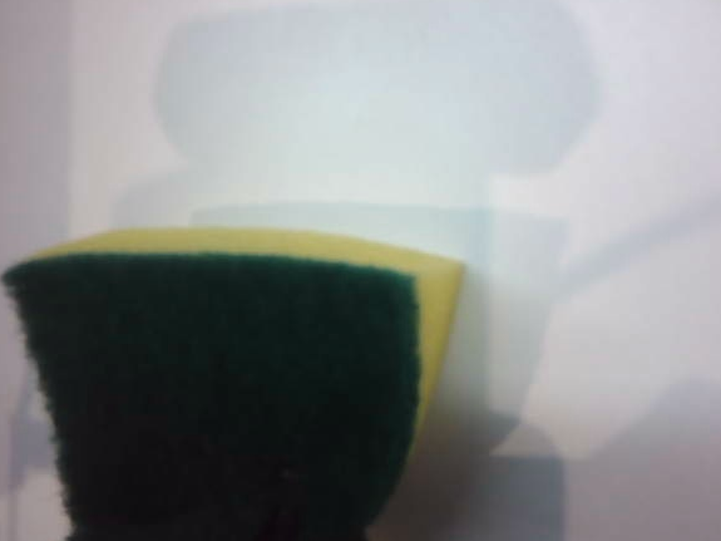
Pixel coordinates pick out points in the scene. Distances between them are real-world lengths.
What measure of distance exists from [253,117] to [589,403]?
8.2 cm

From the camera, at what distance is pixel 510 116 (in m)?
0.092

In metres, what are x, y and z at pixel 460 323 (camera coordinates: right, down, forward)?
(0.017, 0.009, 0.098)

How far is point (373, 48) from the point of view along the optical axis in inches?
4.06

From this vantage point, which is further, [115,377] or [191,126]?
[191,126]

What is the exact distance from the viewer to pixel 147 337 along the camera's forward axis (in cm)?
9.2

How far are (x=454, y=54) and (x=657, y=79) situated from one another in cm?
3.2

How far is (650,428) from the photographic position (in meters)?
0.085

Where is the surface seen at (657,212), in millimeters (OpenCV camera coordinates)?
(44, -9, 83)

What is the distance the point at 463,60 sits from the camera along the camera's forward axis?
0.096 meters

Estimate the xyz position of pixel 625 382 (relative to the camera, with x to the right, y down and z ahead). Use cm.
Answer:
(4.0, 1.7, 8.7)

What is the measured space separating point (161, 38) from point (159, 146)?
2.3 cm

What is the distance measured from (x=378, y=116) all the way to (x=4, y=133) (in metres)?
0.107

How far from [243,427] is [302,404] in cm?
1.1

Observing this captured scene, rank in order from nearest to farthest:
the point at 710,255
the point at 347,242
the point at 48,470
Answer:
the point at 710,255 → the point at 347,242 → the point at 48,470

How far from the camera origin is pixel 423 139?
99mm

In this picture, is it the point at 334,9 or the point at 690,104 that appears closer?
the point at 690,104

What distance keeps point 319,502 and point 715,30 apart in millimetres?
92

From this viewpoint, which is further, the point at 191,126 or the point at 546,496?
the point at 191,126

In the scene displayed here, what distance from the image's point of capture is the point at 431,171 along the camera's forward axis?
0.099 metres

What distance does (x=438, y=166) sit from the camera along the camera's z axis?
9.8 centimetres

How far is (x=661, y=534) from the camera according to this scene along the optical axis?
85 mm

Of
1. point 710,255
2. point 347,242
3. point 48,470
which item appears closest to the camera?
point 710,255
